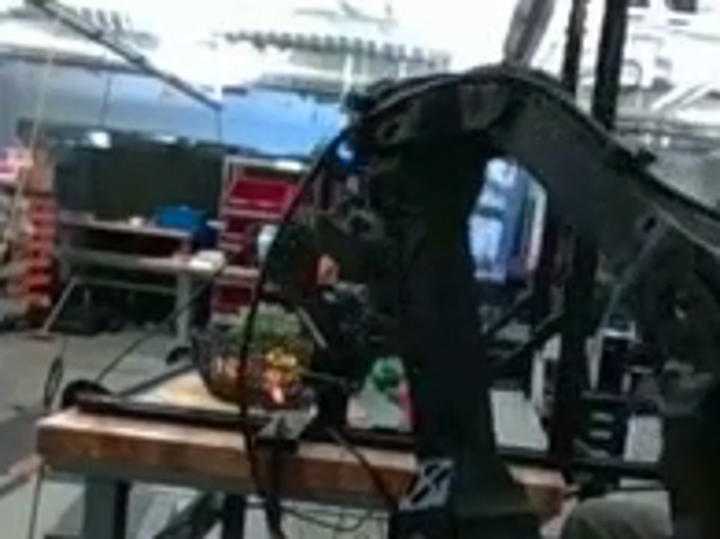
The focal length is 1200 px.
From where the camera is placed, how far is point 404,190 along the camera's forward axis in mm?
739

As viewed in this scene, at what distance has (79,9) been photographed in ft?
18.589

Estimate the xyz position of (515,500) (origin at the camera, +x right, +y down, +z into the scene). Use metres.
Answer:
(0.093, 0.137, 0.695)

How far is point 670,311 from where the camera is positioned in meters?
0.649

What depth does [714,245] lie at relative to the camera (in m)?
0.656

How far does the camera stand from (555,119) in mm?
714

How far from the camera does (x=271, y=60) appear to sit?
5668 mm

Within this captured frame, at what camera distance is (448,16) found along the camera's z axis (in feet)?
18.567

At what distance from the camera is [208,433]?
1790mm

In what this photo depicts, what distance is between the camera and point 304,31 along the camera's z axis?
5.643m
